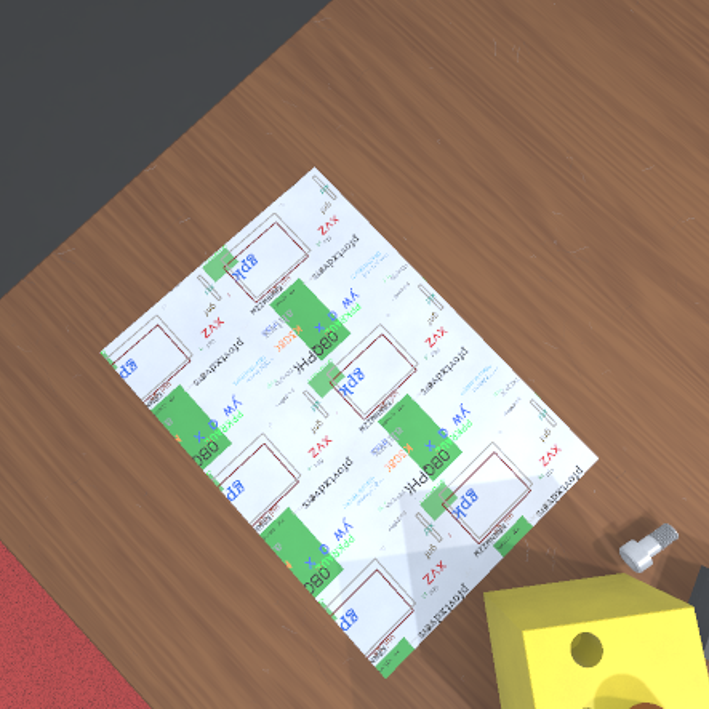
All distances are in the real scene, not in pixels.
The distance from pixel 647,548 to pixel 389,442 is 7.2 inches.
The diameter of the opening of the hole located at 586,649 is 0.7 inches.
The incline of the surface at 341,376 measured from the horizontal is 0°.
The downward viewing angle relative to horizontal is 82°.
